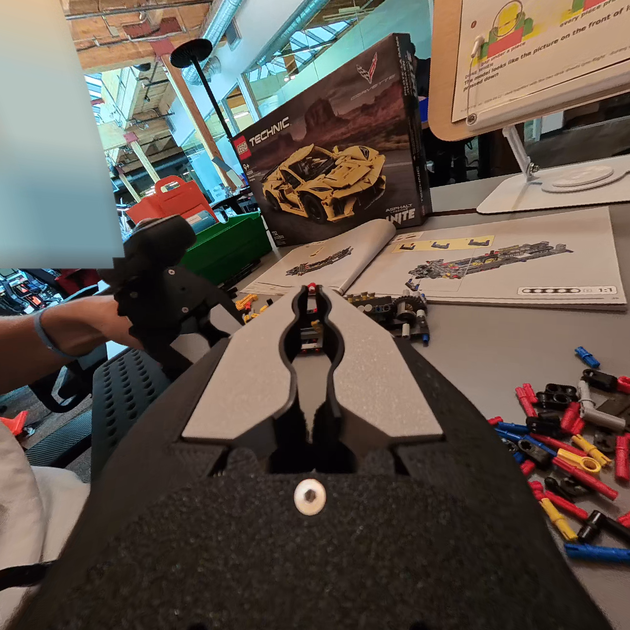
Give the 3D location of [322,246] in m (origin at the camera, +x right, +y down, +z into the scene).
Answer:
(0.017, -0.151, 0.581)

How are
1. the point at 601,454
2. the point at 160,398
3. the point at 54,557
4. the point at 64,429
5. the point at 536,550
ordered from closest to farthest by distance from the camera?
the point at 536,550 → the point at 160,398 → the point at 601,454 → the point at 54,557 → the point at 64,429

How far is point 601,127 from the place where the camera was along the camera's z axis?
2.369 meters

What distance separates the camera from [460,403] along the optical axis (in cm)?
7.2

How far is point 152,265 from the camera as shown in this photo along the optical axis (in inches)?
7.58

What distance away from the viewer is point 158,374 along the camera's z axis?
356 millimetres

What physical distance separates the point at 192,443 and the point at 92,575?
0.025 m

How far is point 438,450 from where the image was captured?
61 mm

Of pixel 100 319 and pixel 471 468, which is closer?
pixel 471 468

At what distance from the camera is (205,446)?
0.204 ft

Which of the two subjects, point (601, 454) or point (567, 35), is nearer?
point (601, 454)

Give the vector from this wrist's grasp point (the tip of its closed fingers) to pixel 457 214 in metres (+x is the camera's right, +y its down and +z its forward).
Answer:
(0.248, -0.159, 0.307)

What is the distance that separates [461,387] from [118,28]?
6.305 meters

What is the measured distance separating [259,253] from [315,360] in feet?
1.573

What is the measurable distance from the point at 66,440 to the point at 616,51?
30.99 inches

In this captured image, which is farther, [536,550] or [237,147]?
[237,147]

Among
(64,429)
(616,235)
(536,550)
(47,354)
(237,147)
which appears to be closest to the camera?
(536,550)

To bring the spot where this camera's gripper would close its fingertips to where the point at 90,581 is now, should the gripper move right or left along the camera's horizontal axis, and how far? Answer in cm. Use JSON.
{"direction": "left", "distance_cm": 3.3}

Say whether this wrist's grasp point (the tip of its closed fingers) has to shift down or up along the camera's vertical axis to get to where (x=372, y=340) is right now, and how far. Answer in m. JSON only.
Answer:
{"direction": "down", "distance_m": 0.024}

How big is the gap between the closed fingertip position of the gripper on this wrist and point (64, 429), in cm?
49.5

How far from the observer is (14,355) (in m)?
0.298

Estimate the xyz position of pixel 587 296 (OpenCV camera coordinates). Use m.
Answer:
(0.226, -0.015, 0.220)

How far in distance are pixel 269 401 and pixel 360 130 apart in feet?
1.624

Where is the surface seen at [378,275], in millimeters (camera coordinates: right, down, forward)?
(91, -57, 379)

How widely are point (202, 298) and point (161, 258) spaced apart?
8.3cm

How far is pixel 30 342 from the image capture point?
296mm

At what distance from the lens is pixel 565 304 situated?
22.2 centimetres
